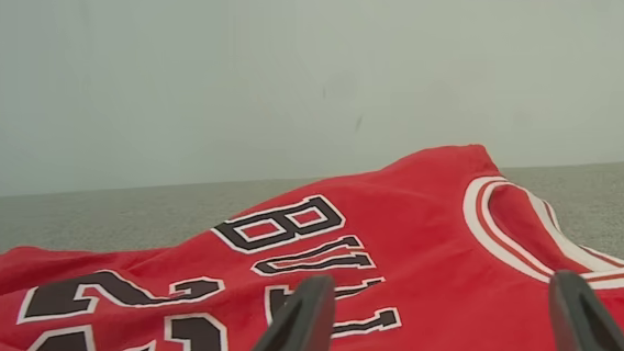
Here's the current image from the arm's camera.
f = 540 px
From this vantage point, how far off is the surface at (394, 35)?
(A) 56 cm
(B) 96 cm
(A) 56 cm
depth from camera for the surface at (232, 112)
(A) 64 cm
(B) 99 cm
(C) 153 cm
(A) 64 cm
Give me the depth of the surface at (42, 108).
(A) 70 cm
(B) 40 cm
(A) 70 cm
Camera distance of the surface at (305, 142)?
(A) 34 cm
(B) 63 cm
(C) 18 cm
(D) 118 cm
(B) 63 cm
